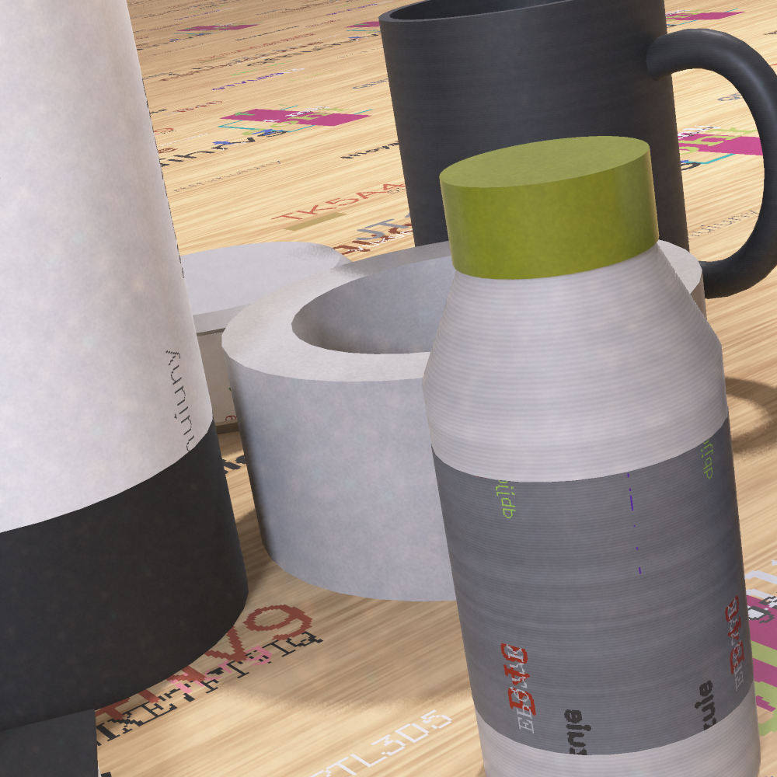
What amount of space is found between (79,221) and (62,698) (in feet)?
0.295

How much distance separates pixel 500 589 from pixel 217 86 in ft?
3.281

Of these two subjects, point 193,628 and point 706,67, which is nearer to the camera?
point 193,628

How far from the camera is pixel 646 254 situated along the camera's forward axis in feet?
0.718

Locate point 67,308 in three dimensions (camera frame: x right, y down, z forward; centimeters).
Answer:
(-5.7, -1.4, 27.9)

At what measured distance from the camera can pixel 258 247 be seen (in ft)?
1.602

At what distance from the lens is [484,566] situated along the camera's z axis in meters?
0.227

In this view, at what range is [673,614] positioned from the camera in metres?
0.223

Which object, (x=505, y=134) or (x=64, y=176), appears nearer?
(x=64, y=176)

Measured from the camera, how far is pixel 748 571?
12.12 inches

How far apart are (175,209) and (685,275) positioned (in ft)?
1.482

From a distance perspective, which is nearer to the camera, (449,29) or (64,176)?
(64,176)

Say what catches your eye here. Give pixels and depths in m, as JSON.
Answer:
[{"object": "bottle", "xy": [587, 475], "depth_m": 0.214}]

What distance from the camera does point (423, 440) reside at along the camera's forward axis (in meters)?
0.306

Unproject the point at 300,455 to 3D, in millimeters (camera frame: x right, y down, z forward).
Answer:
(-18, 14, 321)

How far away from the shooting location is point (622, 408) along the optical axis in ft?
0.695

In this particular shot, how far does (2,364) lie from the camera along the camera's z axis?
10.80 inches
